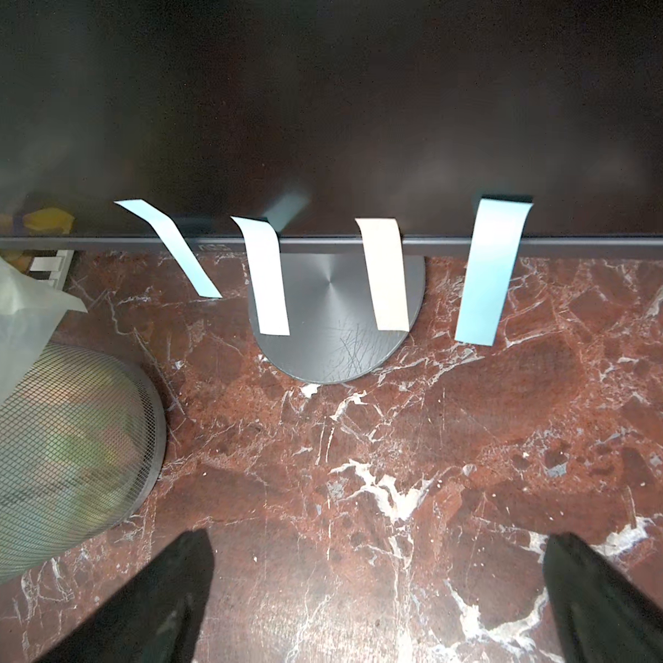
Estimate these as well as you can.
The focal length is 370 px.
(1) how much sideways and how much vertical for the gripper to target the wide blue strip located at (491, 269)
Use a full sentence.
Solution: The in-plane displacement between the gripper axis and the wide blue strip located at (491, 269) amounts to 5.1 cm to the right and 3.7 cm up.
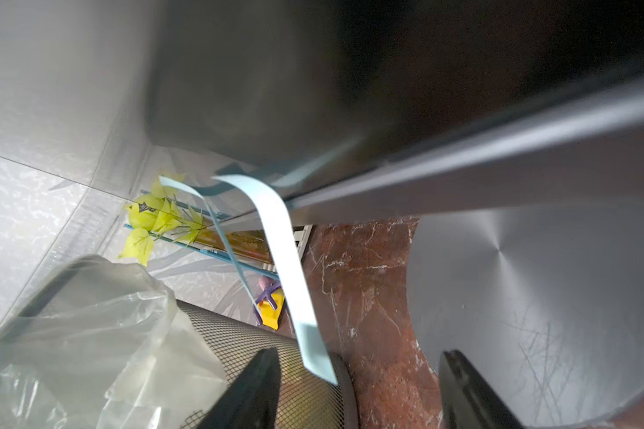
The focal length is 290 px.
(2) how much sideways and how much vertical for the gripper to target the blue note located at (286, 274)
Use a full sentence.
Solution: The in-plane displacement between the gripper axis and the blue note located at (286, 274) amounts to 2.3 cm to the left and 2.4 cm up.
